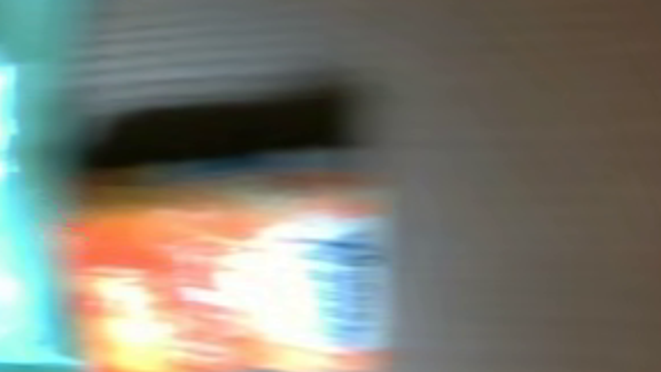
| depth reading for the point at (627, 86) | 190 millimetres. |
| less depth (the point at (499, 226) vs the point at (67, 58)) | The point at (67, 58). |
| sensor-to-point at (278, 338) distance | 191 millimetres. |
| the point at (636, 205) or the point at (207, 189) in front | The point at (207, 189). |
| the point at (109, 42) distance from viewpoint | 173 millimetres. |
